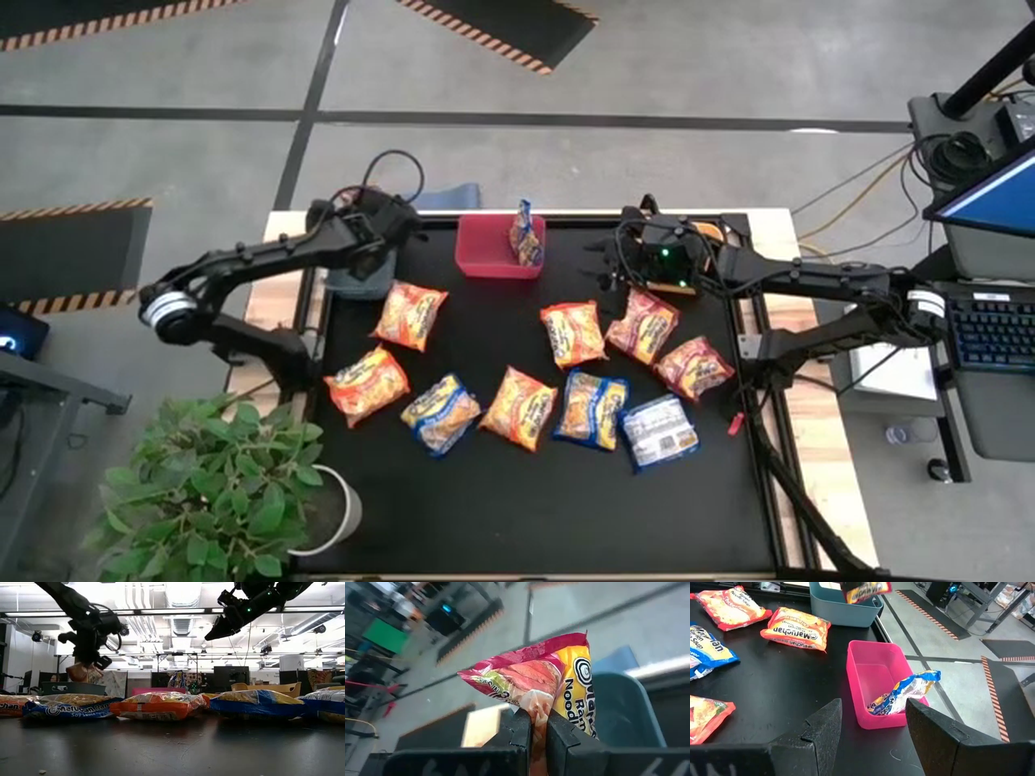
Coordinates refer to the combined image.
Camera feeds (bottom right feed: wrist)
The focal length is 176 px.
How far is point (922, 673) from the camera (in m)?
0.283
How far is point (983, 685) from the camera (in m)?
2.051
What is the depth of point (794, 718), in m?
0.303
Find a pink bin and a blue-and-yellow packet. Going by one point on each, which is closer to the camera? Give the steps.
Pink bin: pixel (875, 682), depth: about 41.1 cm
Blue-and-yellow packet: pixel (902, 692), depth: about 25.3 cm
Compare the depths: 25.3 < 41.1
Answer: blue-and-yellow packet
